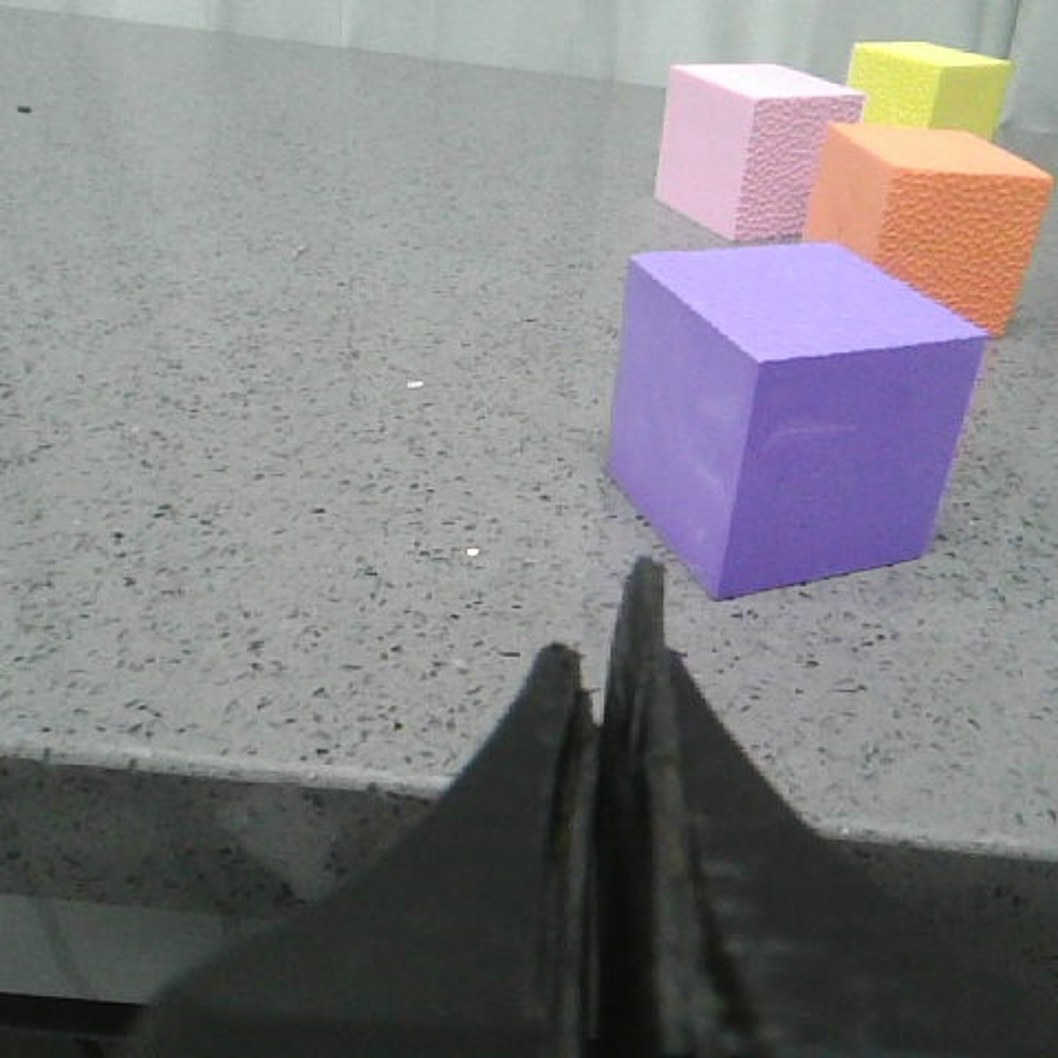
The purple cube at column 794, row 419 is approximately 83 millimeters in width.
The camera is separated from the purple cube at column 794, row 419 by 221 millimeters.
